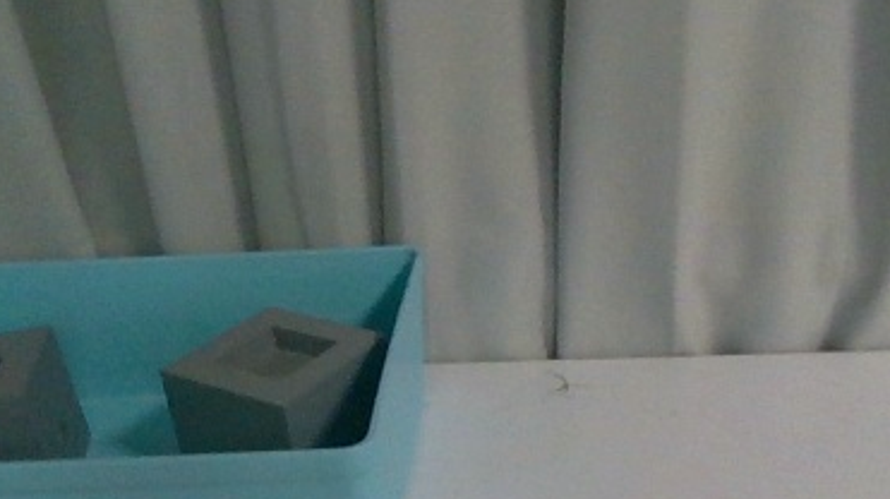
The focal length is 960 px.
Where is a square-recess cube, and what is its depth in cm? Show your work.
Pixel: (267, 389)
Edges: (164, 383), (356, 377)
Size in the image = sqrt((356 - 164)**2 + (383 - 377)**2) = 192 px
Physical size ~ 10.5 cm
Depth = focal length * physical size / size in the image = 960 * 10.5 / 192 = 52.5 cm
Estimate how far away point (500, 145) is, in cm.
61.2
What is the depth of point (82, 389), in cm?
65.9
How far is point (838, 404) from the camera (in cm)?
63.7
